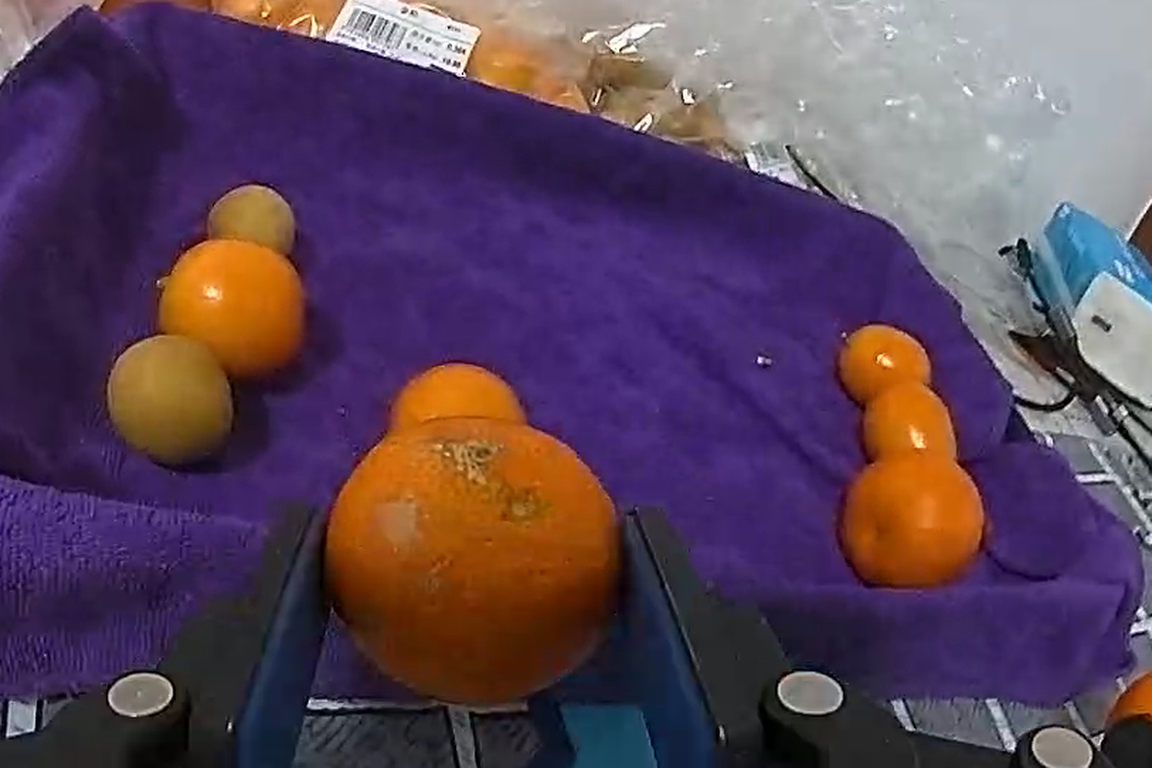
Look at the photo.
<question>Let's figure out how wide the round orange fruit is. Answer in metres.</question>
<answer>Just about 0.039 m.</answer>
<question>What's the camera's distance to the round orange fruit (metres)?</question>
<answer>About 0.102 m from the camera.</answer>
